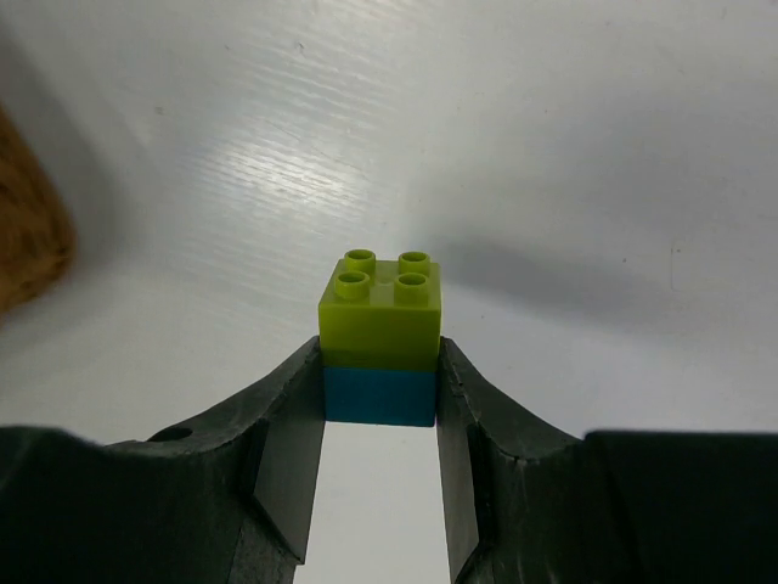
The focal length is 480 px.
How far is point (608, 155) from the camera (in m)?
0.17
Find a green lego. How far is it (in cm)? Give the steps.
Pixel: (379, 307)
Opposite edges: (318, 307), (440, 312)
Span in pixels = √((440 - 318)² + (312 - 307)²) = 122 px
Actual span ≈ 3.1 cm
Distance from the camera = focal length · actual span / span in pixels = 480 · 3.1 / 122 = 12.2 cm
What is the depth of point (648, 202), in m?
0.18
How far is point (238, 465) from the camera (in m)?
0.07
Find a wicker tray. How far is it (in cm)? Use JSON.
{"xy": [37, 228], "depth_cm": 19.8}
